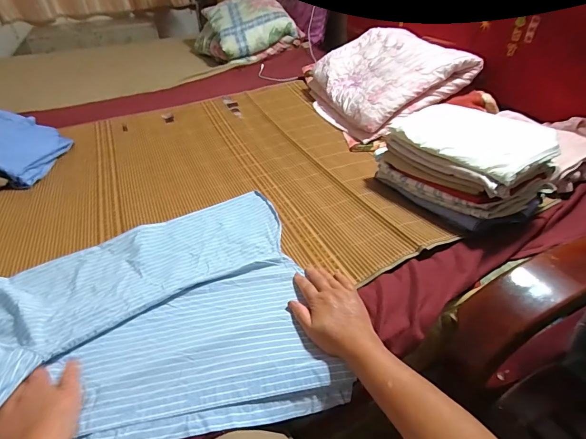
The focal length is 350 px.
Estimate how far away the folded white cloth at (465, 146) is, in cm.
71.8
